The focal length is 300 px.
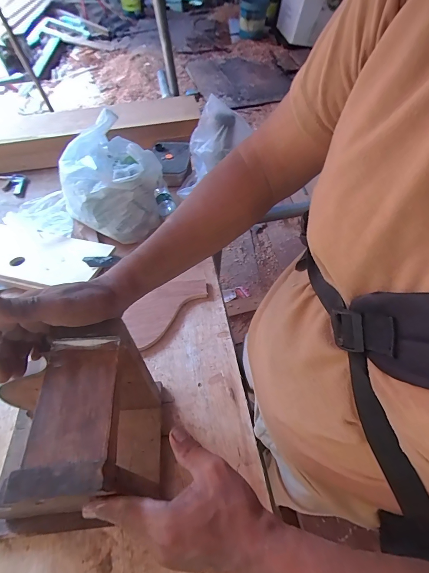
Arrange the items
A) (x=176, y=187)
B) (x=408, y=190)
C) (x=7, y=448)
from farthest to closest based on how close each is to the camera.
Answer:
(x=176, y=187), (x=7, y=448), (x=408, y=190)

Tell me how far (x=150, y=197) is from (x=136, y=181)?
0.217 feet

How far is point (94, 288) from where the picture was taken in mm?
298

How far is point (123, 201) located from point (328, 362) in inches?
24.73

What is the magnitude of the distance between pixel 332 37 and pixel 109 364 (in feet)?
1.132

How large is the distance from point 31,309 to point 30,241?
61.9 cm

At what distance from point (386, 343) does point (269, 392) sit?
0.464 ft

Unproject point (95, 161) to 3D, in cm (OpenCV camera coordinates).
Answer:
(-27.8, -29.3, 69.6)

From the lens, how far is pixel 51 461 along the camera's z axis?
25.4 centimetres

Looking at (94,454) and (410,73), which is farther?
(94,454)

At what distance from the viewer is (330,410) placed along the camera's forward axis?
240mm

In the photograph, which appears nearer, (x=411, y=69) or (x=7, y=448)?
(x=411, y=69)

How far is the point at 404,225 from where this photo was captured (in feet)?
0.568

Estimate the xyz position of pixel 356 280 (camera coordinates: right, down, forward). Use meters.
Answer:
(0.099, -0.004, 0.206)

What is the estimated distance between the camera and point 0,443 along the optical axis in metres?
0.523

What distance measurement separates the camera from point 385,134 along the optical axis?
18.0cm

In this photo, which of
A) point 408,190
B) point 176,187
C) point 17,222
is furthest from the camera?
point 176,187

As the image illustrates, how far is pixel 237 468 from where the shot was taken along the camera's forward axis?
0.494 meters

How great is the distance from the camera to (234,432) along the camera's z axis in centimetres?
52.1

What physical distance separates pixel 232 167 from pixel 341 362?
9.05 inches

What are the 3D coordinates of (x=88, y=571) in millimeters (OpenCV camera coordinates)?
(-178, 404, 421)

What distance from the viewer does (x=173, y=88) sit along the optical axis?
1378mm

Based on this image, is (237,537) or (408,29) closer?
(408,29)
